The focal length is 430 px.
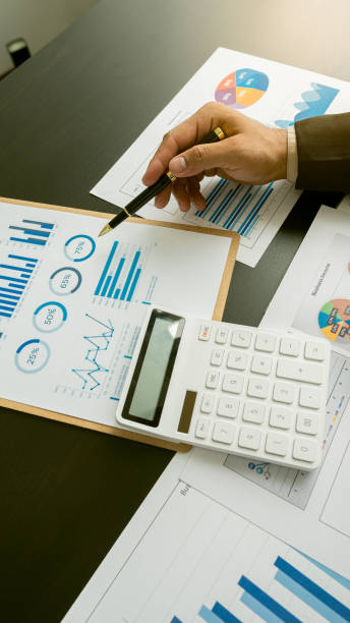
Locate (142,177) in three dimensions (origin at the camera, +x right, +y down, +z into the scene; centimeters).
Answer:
(-5, -20, 65)

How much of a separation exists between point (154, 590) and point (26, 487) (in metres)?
0.18

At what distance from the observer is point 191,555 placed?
44 cm

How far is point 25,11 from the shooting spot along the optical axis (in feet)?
5.51

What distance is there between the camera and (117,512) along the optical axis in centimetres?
47

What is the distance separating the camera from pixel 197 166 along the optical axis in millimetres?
608

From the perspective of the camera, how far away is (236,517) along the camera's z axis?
1.49ft

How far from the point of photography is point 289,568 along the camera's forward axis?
17.0 inches

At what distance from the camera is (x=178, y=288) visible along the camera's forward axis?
0.58 meters

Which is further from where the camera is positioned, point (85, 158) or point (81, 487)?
point (85, 158)

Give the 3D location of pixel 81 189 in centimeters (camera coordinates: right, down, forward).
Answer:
(-15, -20, 69)

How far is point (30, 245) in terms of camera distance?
0.64 m

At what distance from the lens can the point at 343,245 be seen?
589mm

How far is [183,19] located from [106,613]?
994 millimetres

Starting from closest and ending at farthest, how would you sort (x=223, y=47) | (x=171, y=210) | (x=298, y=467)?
(x=298, y=467)
(x=171, y=210)
(x=223, y=47)

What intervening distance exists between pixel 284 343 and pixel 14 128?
0.62 meters

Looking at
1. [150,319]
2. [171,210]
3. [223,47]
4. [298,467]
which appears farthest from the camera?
[223,47]

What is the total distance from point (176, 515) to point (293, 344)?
232mm

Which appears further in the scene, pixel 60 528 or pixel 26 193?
pixel 26 193

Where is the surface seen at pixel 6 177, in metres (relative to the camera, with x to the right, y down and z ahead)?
(-0.28, -0.23, 0.72)

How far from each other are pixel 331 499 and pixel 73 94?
78 centimetres

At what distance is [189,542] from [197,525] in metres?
0.02

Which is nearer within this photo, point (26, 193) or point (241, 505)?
point (241, 505)
